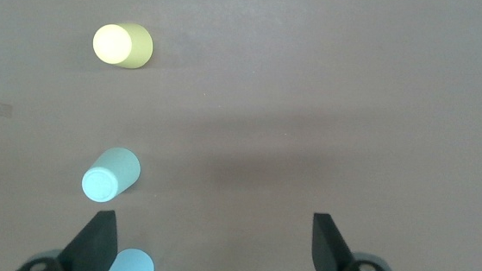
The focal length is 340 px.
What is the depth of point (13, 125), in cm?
58.2
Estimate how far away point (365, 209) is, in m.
0.59
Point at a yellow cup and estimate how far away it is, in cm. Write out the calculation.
Location: (123, 45)
Endpoints: (122, 23), (122, 66)
Size in the image = 66 − 23 = 43 px
Actual size ≈ 6.3 cm
Depth = focal length × actual size ÷ size in the image = 340 × 6.3 ÷ 43 = 49.8 cm
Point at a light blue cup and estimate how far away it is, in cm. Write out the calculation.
Location: (115, 170)
Endpoints: (89, 197), (133, 153)
Size in the image = √((133 − 89)² + (197 − 153)²) = 62 px
Actual size ≈ 10.0 cm
Depth = focal length × actual size ÷ size in the image = 340 × 10.0 ÷ 62 = 54.8 cm
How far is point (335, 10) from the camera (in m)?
0.55
